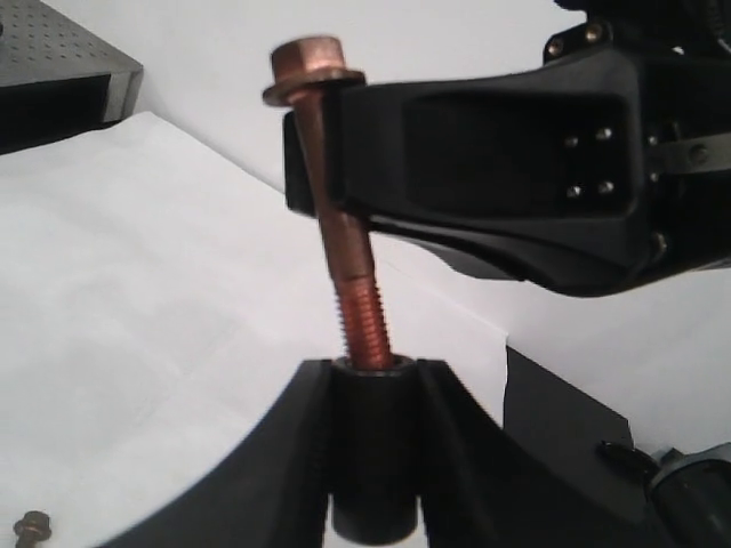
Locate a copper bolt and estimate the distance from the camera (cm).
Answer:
[348, 250], 10.2 cm

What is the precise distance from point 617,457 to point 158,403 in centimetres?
49.8

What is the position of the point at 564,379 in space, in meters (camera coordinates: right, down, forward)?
(0.249, 0.164, 0.714)

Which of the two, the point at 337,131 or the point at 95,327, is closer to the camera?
the point at 337,131

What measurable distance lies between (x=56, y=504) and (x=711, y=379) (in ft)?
2.154

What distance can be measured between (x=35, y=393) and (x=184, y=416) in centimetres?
9.7

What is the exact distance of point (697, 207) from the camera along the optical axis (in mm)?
107

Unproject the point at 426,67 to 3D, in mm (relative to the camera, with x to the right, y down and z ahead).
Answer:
(65, -197, 612)

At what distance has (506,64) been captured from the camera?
0.588m

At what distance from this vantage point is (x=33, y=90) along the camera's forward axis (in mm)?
576

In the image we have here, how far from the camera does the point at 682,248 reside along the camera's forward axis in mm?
110

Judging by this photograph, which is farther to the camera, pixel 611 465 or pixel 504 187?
pixel 611 465

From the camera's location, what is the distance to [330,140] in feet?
0.309

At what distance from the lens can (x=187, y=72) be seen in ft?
2.298

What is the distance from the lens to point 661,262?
110mm

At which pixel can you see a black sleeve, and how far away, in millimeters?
(372, 457), 104 millimeters

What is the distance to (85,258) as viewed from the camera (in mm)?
490

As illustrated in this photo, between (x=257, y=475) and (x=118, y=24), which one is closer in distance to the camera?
(x=257, y=475)

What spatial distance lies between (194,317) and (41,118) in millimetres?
302
